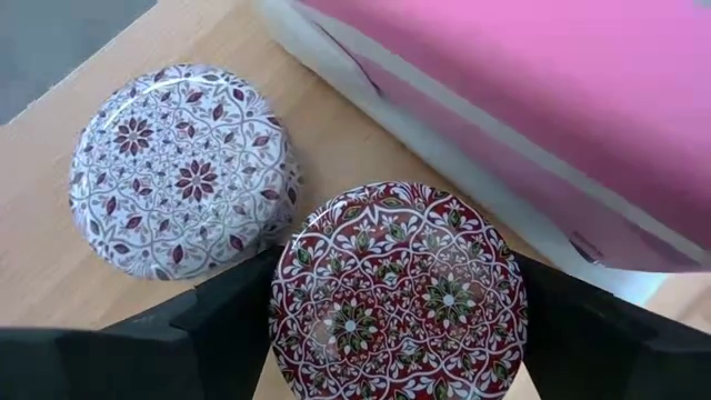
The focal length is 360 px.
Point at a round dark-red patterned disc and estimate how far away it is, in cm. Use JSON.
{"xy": [397, 295], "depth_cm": 8.1}
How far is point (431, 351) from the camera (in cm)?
7.9
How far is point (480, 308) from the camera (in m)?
0.080
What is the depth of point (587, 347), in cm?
6.4
